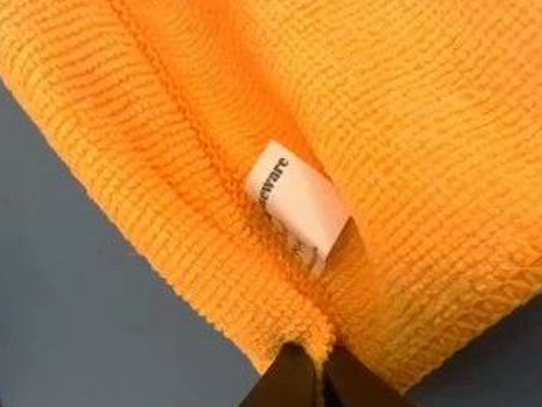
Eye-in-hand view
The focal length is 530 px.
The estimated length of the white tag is 1.0 inches.
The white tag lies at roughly 4.5 inches from the camera.
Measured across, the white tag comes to 0.6 inches.
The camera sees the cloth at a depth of 3.7 inches.
